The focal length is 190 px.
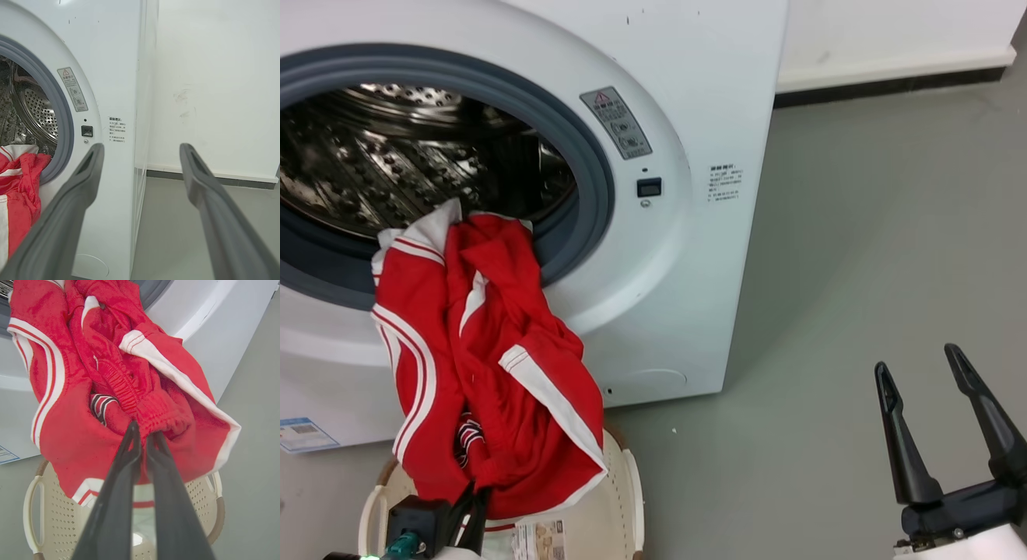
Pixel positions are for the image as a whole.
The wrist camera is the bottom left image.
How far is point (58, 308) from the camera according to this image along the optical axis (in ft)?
0.734

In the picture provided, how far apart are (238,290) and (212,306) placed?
39 millimetres

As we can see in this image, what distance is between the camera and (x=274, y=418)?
565 mm

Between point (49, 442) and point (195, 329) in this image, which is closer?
point (49, 442)

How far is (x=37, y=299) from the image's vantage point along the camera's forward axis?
221 mm

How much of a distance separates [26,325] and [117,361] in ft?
0.414

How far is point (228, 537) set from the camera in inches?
16.11

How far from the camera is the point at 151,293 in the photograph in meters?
0.249

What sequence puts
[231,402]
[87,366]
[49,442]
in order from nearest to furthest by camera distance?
1. [49,442]
2. [87,366]
3. [231,402]

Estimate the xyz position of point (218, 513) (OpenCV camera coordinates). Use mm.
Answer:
(124, 149, 301)

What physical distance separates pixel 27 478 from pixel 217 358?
53.1 cm

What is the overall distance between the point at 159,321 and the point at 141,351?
127mm

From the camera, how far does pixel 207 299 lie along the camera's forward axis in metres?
0.271

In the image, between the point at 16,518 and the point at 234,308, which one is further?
the point at 16,518

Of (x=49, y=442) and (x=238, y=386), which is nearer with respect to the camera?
(x=49, y=442)

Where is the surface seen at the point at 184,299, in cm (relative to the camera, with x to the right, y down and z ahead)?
(6.5, -17.6, 26.8)

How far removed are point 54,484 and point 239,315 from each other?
445mm

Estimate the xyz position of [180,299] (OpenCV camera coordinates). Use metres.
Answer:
(0.058, -0.175, 0.268)

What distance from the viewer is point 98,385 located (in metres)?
0.192

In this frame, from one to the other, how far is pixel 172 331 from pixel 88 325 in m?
0.152

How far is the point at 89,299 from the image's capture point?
0.225 meters

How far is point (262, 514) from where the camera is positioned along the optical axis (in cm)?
42.8

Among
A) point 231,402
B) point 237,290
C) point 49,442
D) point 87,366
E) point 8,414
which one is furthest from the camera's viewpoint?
point 231,402
